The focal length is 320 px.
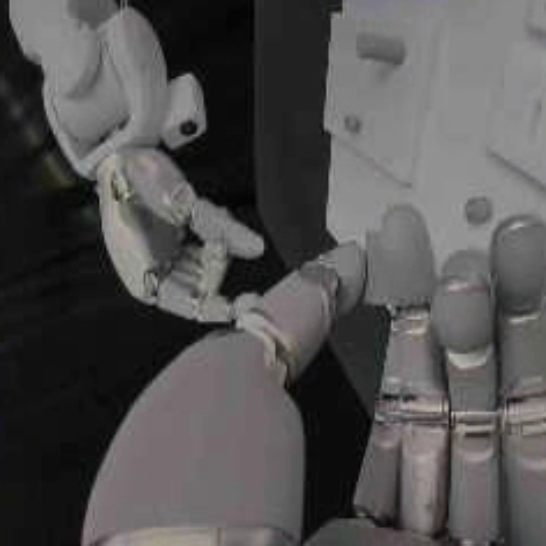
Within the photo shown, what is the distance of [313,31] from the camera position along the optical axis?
1.148 feet

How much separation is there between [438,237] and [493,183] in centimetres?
6.1

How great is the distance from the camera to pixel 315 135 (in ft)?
1.296

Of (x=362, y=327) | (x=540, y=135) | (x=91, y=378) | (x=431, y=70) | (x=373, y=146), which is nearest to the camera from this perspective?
(x=540, y=135)

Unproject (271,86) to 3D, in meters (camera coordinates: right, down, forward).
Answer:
(-0.011, -0.262, 0.532)

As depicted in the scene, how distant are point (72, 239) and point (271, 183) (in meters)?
1.249

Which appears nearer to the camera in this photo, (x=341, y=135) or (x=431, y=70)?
(x=431, y=70)

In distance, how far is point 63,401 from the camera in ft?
2.760

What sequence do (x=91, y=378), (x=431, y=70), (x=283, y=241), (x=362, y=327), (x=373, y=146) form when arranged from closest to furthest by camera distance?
(x=431, y=70) → (x=373, y=146) → (x=362, y=327) → (x=283, y=241) → (x=91, y=378)

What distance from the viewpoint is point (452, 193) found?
193mm

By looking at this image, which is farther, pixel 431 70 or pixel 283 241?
pixel 283 241

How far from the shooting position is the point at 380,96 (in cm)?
23.4

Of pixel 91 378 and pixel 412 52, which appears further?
pixel 91 378

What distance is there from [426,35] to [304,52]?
24.1cm

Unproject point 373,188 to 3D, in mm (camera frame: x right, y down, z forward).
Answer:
(92, -66, 284)

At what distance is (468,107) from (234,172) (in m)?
1.537

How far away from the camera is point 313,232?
0.458m

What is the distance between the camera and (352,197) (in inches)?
12.73

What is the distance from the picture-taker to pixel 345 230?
1.150ft

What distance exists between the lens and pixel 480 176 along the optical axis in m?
0.167

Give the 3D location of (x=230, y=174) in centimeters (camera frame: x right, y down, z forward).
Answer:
(-22.7, -40.6, 162.9)

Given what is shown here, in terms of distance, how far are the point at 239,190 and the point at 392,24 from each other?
1542 millimetres

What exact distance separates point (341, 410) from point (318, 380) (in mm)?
102
